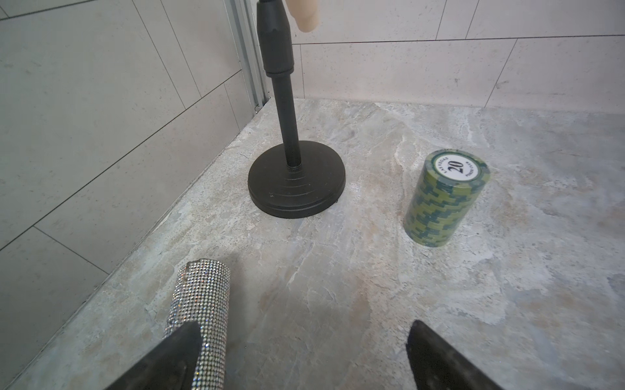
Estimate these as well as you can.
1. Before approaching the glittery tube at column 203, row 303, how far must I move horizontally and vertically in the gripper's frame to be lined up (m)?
Left by 0.066 m, then down by 0.032 m
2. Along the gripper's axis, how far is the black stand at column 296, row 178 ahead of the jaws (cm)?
~16.2 cm
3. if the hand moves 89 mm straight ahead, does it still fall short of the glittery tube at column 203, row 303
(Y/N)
N
